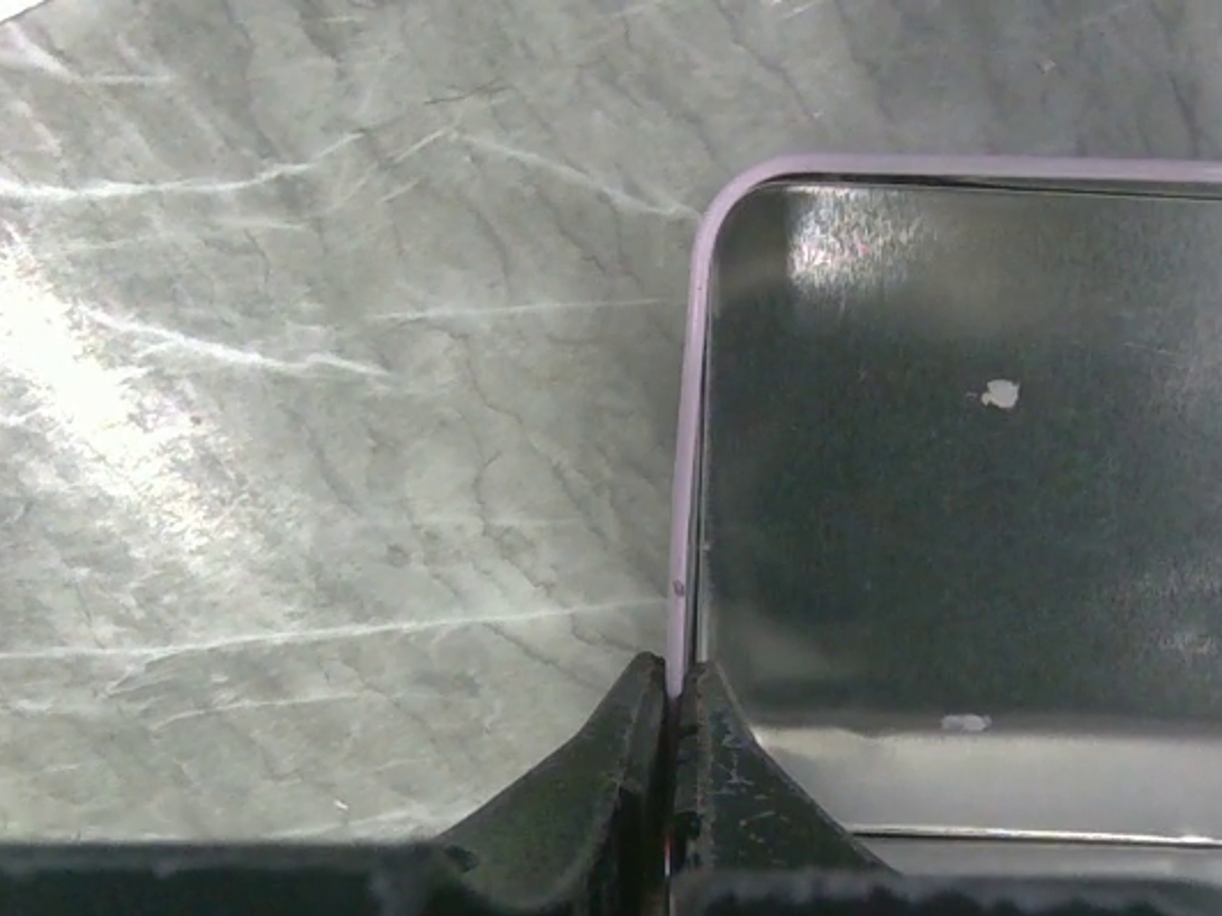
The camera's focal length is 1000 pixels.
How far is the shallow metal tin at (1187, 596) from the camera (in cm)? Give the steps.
Actual size ≈ 12.1 cm
Endpoints: (1178, 845), (1204, 167)
Size in the image = √((1204 - 1178)² + (845 - 167)²) = 678 px
Depth = focal length · actual size / size in the image = 1000 · 12.1 / 678 = 17.8 cm
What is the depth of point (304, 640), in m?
0.163
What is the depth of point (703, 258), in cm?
15.1
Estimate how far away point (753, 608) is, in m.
0.173
